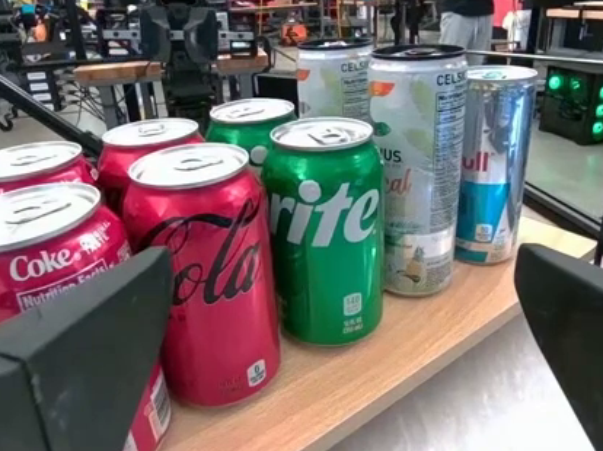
i need the depth for the can at x=322, y=172
Answer in millimetres. -> About 233 mm.
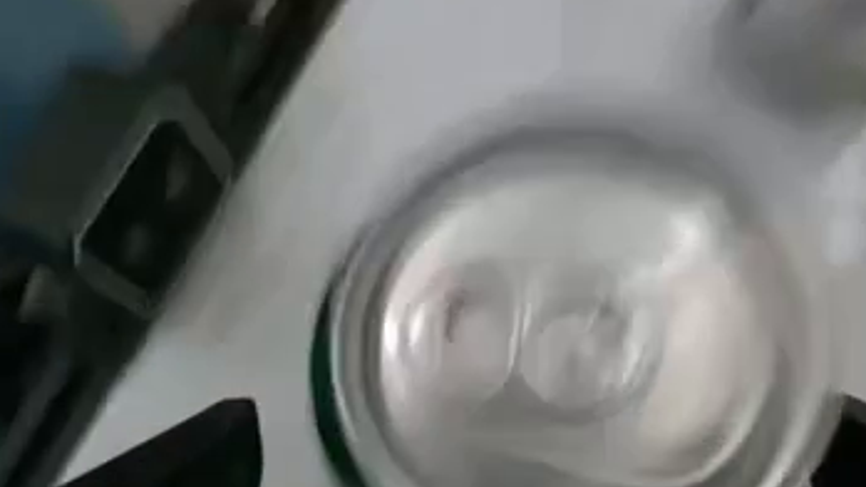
i need the depth for the can at x=571, y=398
Answer in millimetres. -> About 91 mm.
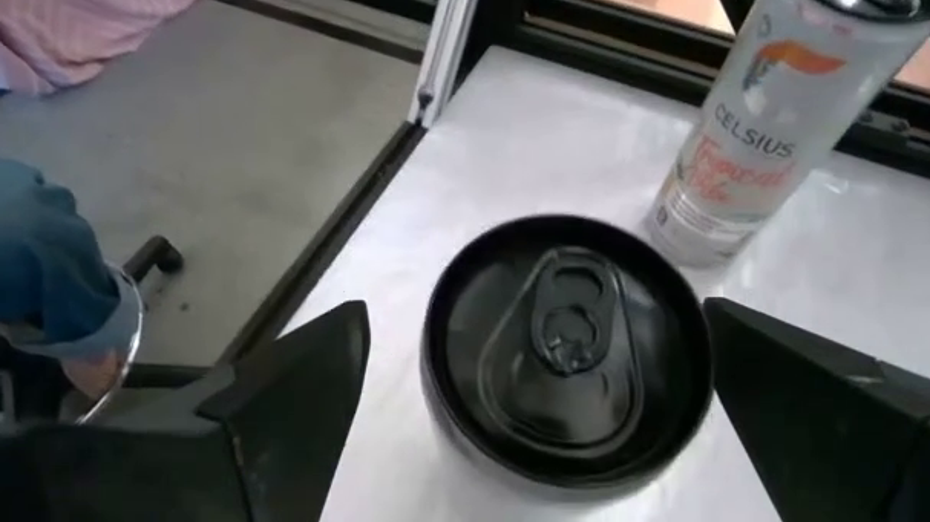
i need the depth for the white canned beverage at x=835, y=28
Answer in millimetres. -> About 167 mm.
